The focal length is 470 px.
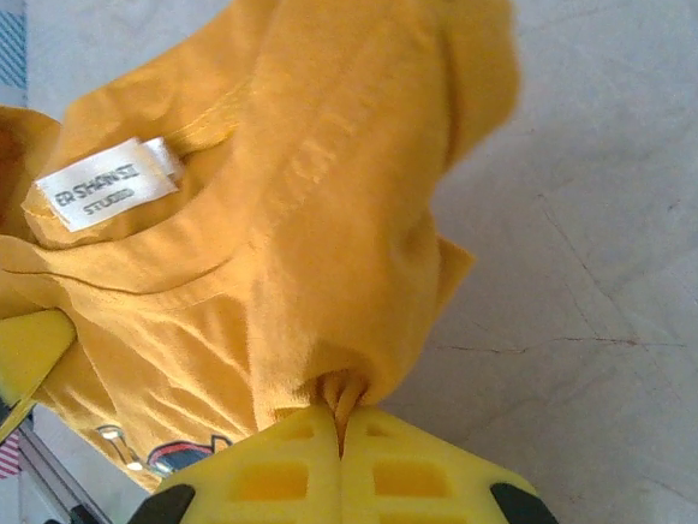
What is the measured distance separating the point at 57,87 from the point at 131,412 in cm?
42.6

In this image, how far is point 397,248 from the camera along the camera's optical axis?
9.5 centimetres

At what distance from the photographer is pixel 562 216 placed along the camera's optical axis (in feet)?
0.554

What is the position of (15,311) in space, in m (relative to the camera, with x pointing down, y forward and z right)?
(0.021, 0.196, -0.143)

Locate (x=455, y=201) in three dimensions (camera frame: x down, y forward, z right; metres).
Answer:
(-0.025, 0.195, 0.044)

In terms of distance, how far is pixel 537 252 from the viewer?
0.175 m

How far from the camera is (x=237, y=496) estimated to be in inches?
2.66

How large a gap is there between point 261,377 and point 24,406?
164 millimetres

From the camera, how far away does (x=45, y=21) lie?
18.89 inches

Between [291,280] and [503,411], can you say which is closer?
[291,280]

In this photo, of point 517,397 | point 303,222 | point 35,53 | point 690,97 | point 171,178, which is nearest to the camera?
point 303,222

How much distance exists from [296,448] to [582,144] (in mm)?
143

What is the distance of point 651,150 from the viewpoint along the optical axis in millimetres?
151

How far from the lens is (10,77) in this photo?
56.6 centimetres

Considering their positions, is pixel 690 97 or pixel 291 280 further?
pixel 690 97

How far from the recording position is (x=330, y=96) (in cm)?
8.6

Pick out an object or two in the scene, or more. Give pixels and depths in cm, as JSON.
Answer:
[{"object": "tag", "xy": [105, 184], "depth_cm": 11.8}, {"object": "shirt", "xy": [255, 206], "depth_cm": 9.8}]
